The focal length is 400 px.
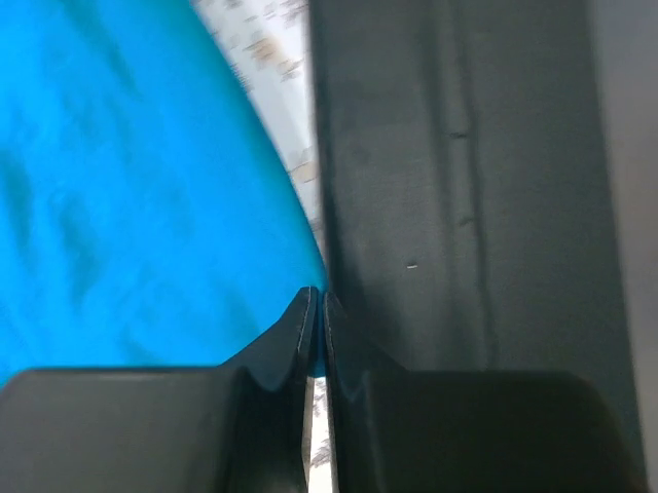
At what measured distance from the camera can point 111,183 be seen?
19.1 cm

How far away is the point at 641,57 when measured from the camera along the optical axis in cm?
16.7

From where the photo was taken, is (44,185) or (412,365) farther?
(44,185)

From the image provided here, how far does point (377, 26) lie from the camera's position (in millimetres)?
184

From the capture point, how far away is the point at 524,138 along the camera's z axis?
0.565 feet

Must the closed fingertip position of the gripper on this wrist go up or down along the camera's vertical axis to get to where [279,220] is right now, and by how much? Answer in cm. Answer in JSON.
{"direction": "up", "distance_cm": 3.1}

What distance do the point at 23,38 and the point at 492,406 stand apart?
266 mm

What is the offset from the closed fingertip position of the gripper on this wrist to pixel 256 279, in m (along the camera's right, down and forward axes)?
(-0.026, -0.005, 0.022)

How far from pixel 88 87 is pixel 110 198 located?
0.184 ft

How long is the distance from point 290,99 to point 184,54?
51 mm

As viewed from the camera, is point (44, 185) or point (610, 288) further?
point (44, 185)

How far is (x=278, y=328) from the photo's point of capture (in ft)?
0.339

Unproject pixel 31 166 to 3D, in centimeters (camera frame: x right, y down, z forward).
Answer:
(-14.6, -4.2, 20.0)

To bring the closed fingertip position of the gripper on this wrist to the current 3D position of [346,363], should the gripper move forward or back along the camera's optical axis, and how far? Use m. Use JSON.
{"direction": "back", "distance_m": 0.069}

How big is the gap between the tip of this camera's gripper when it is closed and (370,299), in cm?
3.9

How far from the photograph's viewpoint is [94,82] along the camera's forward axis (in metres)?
0.193

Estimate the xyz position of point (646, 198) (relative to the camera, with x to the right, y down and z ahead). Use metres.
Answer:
(0.134, -0.021, 0.164)

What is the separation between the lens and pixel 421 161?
17.9 cm

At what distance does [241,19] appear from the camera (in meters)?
0.196

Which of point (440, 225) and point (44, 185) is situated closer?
point (440, 225)

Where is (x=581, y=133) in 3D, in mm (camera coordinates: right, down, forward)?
(110, -50, 169)

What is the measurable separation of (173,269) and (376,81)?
12.6 centimetres

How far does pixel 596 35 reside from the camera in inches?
6.66

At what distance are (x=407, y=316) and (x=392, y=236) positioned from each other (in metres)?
0.036

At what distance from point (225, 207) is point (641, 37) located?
0.189m
